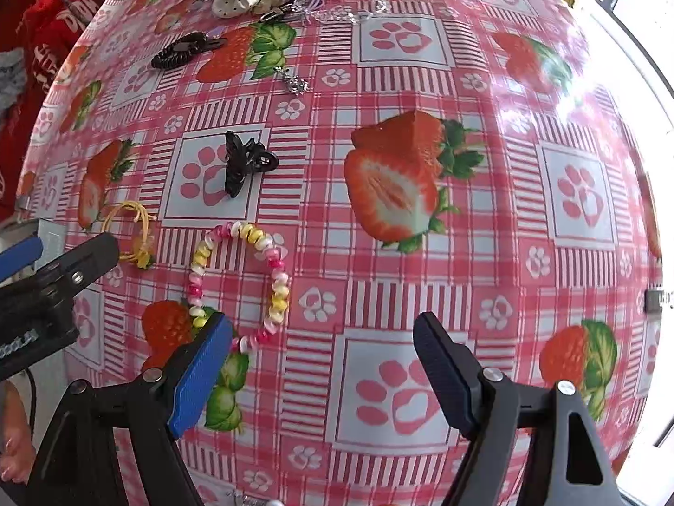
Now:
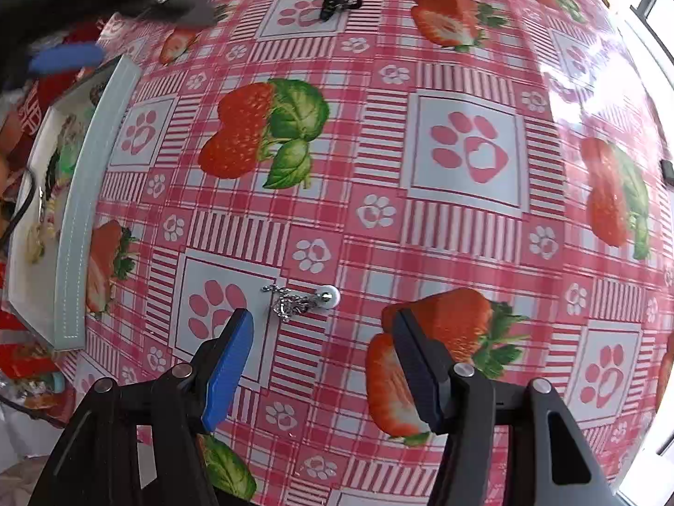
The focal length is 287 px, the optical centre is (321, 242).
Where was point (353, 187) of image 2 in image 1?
[282, 439]
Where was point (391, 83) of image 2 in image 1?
[314, 322]
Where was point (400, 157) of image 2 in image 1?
[324, 414]
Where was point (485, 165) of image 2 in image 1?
[414, 415]
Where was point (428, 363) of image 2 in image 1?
on the gripper
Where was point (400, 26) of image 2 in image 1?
[328, 206]
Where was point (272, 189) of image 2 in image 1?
[213, 430]
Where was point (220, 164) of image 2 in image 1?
hidden
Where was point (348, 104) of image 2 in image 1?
[267, 352]
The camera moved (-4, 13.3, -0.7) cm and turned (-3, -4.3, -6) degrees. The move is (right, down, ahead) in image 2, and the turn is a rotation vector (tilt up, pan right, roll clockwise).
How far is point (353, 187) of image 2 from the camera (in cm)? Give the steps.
In image 1: (282, 439)
Lens distortion: too large to triangulate
Estimated depth ~ 15.0 cm
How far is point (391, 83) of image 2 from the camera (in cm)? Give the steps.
In image 1: (314, 322)
Lens distortion: too large to triangulate
Estimated depth ~ 15.5 cm
